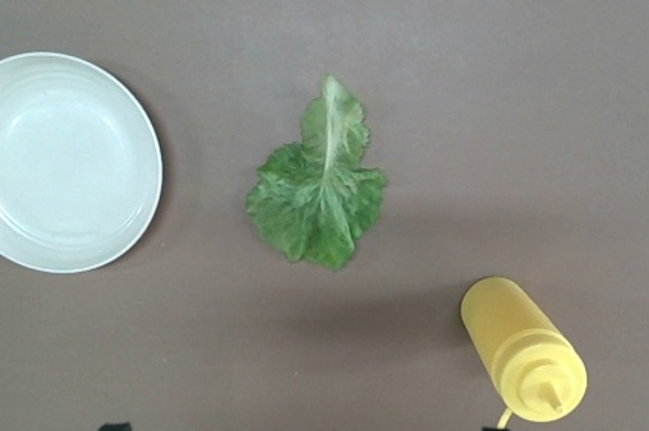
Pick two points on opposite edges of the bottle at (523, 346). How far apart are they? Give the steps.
Real span: about 5.9 cm
Opposite edges: (486, 369), (555, 328)
Span in the image = sqrt((555 - 486)^2 + (369 - 328)^2) = 80 px
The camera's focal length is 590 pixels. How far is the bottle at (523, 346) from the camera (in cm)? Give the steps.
Distance = focal length * real span / span in the image = 590 * 5.9 / 80 = 43.5 cm
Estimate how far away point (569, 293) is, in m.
0.570
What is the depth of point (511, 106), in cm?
53.6
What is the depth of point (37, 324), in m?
0.581
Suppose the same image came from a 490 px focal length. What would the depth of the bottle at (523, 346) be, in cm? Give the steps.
Distance = focal length * real span / span in the image = 490 * 5.9 / 80 = 36.1 cm
